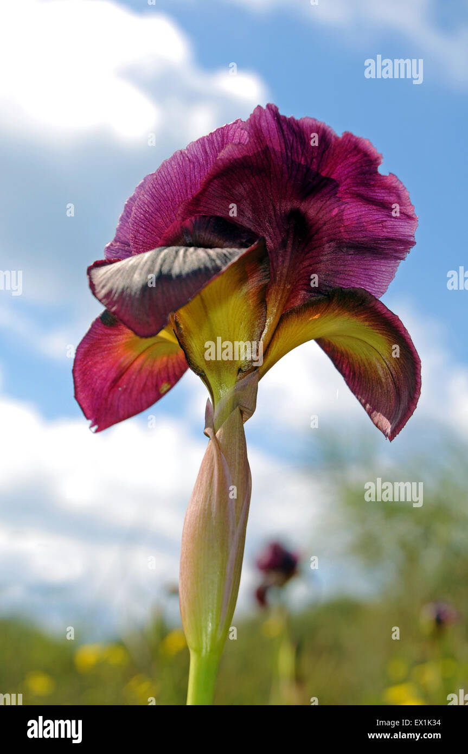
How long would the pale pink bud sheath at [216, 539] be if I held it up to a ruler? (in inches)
2.8
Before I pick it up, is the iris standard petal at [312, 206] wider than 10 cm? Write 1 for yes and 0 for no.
0
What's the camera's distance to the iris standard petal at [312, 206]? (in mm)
229
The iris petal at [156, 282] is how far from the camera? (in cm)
19.3
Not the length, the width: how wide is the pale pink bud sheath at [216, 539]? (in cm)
1.3
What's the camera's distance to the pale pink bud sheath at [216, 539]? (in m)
0.201
